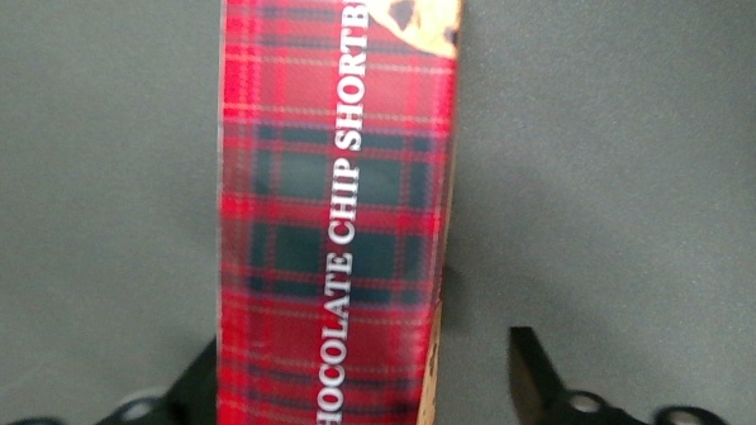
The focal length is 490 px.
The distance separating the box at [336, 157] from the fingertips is 10 centimetres.
